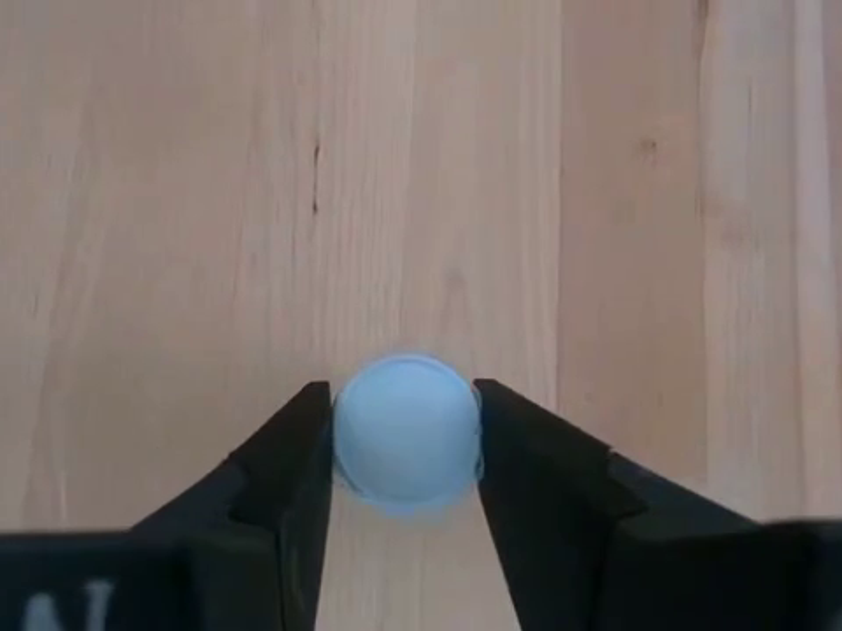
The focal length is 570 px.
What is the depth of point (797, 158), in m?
0.182
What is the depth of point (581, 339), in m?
0.166
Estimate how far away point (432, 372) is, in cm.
9.9
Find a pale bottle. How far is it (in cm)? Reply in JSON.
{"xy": [407, 435], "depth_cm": 9.5}
